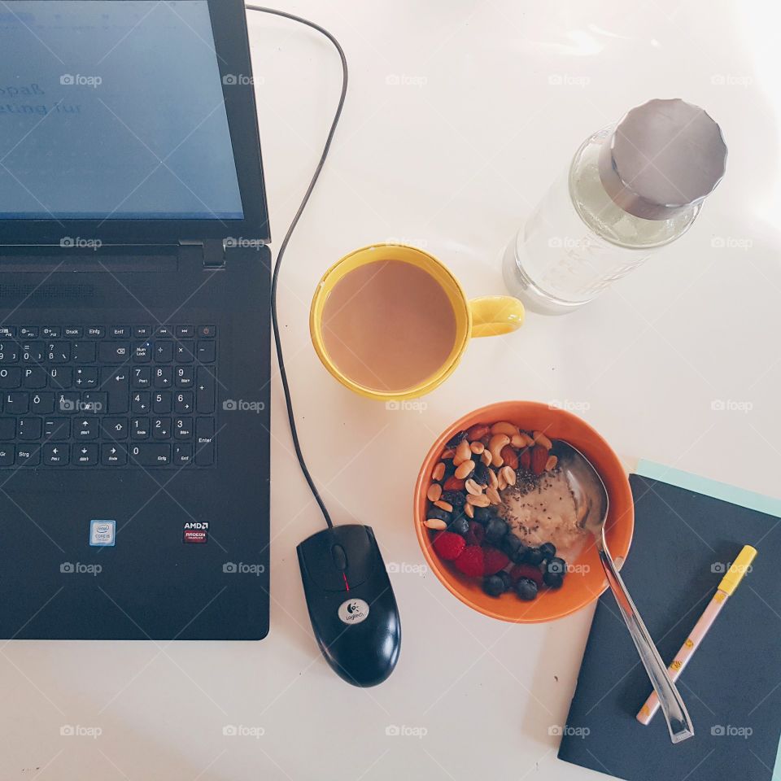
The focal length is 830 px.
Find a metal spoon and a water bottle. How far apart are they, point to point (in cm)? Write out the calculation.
Metal spoon: at (638, 632), depth: about 50.0 cm
Water bottle: at (615, 205), depth: about 50.9 cm
Offset across the image: about 26.1 cm
Depth offset = 50.9 - 50.0 = 0.9 cm
Distance = sqrt(offset across the image^2 + depth offset^2) = sqrt(26.1^2 + 0.9^2) = 26.1 cm
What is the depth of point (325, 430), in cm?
58.5
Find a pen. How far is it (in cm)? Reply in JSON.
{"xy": [702, 626], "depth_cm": 56.7}
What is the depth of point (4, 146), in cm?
48.0
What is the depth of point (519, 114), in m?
0.626
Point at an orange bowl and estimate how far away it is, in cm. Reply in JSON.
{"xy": [585, 562], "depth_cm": 53.8}
